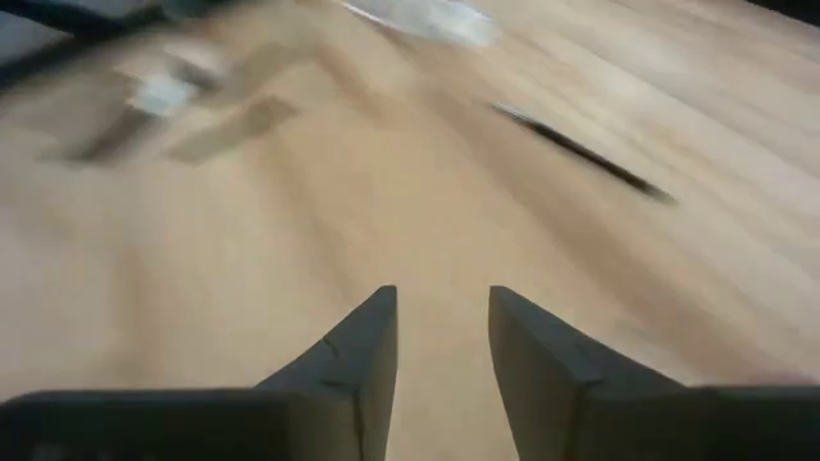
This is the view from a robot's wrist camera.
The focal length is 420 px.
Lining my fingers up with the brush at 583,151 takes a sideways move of 0.107 m to the right.
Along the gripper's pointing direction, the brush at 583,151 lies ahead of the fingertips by 0.181 m.
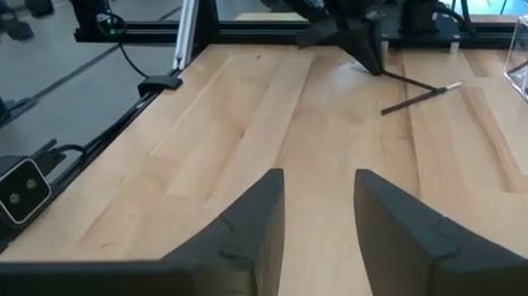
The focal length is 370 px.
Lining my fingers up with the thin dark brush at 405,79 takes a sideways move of 0.151 m to the right.
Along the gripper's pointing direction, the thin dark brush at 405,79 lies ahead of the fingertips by 0.400 m.
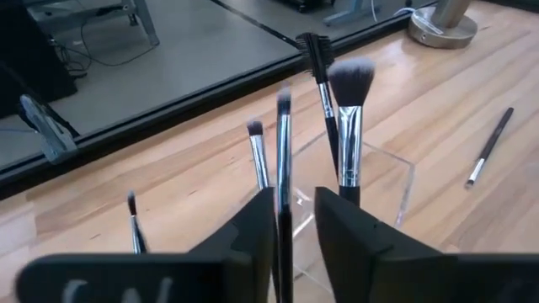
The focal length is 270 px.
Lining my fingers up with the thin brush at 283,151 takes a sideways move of 0.005 m to the left.
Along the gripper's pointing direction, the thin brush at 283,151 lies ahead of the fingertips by 0.029 m.
